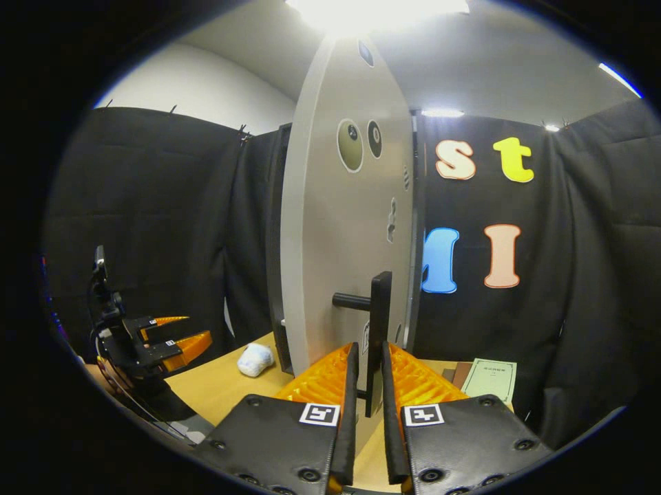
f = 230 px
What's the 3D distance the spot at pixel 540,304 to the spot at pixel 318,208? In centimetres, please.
92.8
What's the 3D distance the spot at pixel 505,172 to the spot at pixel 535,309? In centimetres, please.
65.3
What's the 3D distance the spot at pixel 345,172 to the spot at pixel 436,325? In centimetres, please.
83.1
